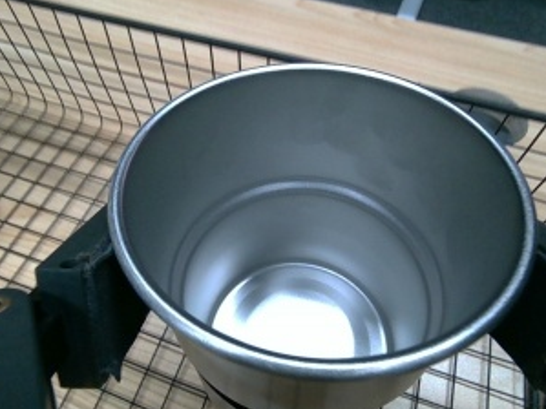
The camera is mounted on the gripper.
Which one is less deep in the scene, the point at 83,167 or the point at 300,8?
The point at 83,167

Estimate the true distance between the point at 199,404 and the point at 83,167. Measure in cm.
14.0cm

Which is the more distant of the point at 141,88 and the point at 31,174?
The point at 141,88

which of the point at 409,293 and the point at 199,404 does the camera see from farther away
The point at 199,404

The point at 241,260 is less than 30cm from camera, true?
Yep

